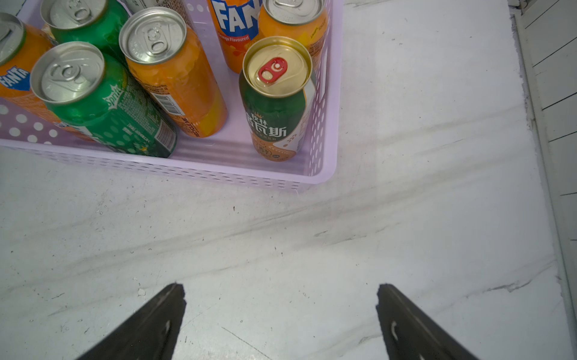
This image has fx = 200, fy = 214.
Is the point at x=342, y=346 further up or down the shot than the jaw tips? Down
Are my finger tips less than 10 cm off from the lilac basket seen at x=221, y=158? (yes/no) No
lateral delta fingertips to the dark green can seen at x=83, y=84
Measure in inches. Left by 6.0 in
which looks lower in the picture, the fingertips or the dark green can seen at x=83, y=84 The fingertips
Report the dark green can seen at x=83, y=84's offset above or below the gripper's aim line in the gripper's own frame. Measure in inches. Up by 3.2 in
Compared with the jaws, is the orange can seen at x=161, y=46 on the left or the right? Left
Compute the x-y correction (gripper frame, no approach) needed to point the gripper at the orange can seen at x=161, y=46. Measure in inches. Left by 3.9 in, up by 4.1 in
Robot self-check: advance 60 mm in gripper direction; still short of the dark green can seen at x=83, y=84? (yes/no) Yes
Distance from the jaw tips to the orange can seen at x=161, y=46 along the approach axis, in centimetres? 12.7 cm
